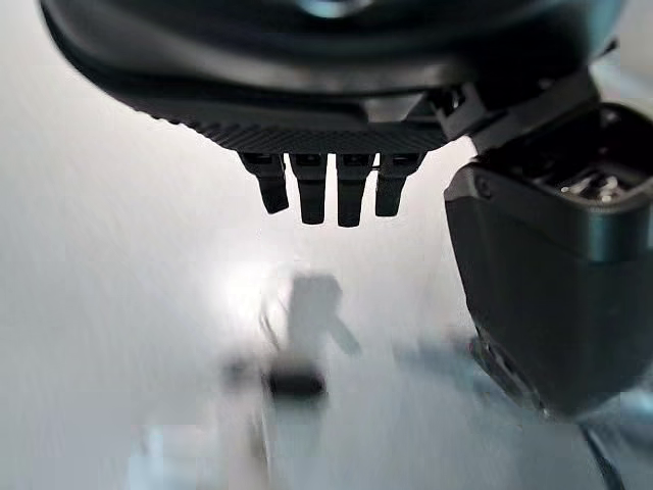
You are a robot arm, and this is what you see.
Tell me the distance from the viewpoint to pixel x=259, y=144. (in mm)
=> 85 mm.
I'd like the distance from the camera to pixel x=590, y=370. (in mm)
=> The camera is 67 mm from pixel x=590, y=370.
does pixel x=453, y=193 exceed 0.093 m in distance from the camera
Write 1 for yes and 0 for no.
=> 0
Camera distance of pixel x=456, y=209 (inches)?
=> Around 2.9 in.
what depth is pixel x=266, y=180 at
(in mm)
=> That's 179 mm.
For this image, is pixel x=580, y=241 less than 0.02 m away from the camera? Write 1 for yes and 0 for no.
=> 0
